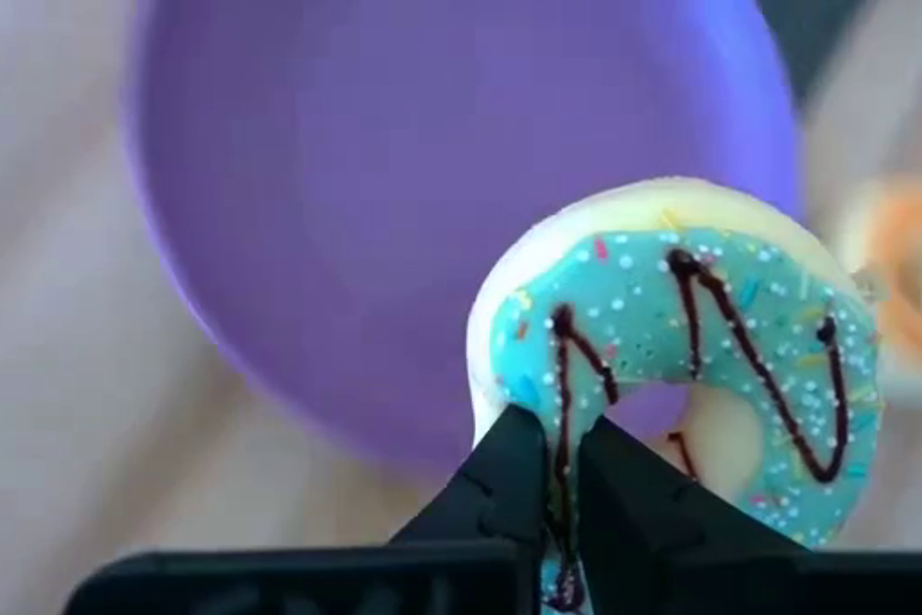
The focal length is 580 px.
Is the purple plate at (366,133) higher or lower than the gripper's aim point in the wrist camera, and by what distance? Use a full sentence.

In the wrist view, the vertical jog that puts the tool tip in line with the purple plate is 51 mm up.

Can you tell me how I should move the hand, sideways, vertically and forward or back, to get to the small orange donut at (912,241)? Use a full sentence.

In gripper coordinates, the offset from the fingertips to the small orange donut at (912,241) is 149 mm to the right, 10 mm up and 130 mm forward.

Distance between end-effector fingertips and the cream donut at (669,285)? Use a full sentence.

Right now, the cream donut at (669,285) is 34 mm from the gripper tips.

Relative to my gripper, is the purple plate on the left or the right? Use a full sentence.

The purple plate is positioned to the gripper's left.

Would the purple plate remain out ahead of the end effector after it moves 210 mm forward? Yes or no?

No.

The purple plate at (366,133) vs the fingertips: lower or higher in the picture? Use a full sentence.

In the picture, the purple plate at (366,133) appears higher than the fingertips.

